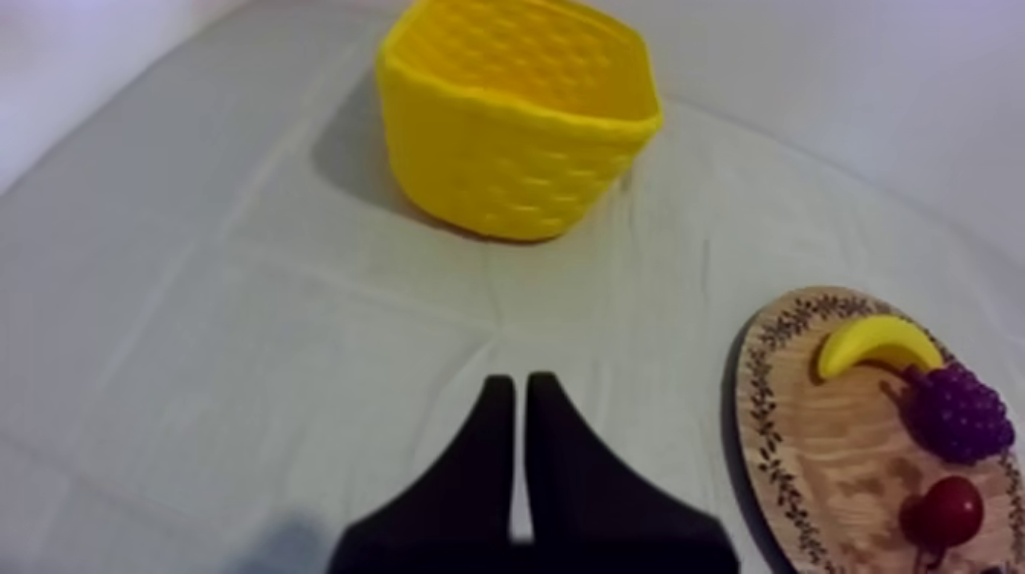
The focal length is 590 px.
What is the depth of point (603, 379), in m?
0.364
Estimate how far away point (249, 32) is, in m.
0.589
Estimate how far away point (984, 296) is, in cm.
55.9
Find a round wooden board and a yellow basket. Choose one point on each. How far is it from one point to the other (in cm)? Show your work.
Round wooden board: pixel (838, 463), depth ≈ 34.6 cm
Yellow basket: pixel (520, 109), depth ≈ 32.9 cm
Gap across the image ≈ 31.1 cm
Depth gap = 34.6 − 32.9 = 1.7 cm
Distance = √(gap across the image² + depth gap²) = √(31.1² + 1.7²) = 31.1 cm
